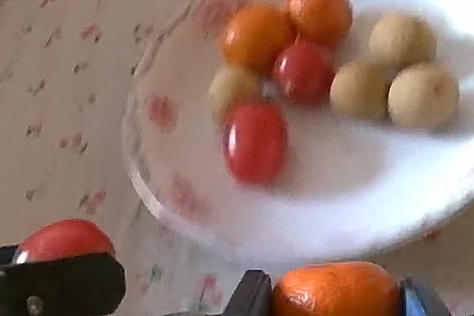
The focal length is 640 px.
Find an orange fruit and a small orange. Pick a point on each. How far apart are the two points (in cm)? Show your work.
Orange fruit: at (328, 313), depth ≈ 13.1 cm
Small orange: at (257, 31), depth ≈ 29.4 cm
Difference in the image plane ≈ 9.4 cm
Depth difference = 29.4 - 13.1 = 16.3 cm
Distance = sqrt(difference in the image plane^2 + depth difference^2) = sqrt(9.4^2 + 16.3^2) = 18.8 cm
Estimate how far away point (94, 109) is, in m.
0.333
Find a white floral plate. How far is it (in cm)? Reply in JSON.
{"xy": [356, 189], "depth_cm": 26.5}
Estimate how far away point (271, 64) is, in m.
0.295
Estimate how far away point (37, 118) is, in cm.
33.7
